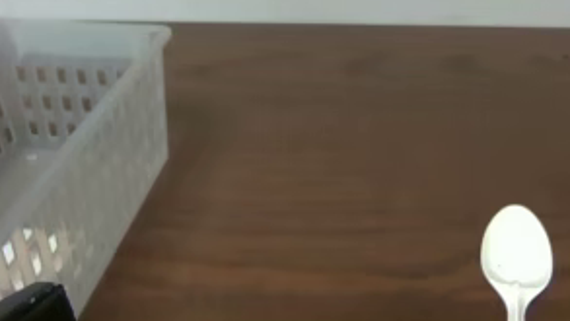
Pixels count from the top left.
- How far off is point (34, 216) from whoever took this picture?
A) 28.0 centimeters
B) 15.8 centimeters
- A) 28.0 centimeters
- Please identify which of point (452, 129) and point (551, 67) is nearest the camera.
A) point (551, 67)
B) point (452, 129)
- B) point (452, 129)
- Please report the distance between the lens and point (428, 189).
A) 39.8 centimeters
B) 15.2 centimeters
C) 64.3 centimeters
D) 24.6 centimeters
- A) 39.8 centimeters
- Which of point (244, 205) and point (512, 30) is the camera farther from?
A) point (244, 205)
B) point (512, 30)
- B) point (512, 30)
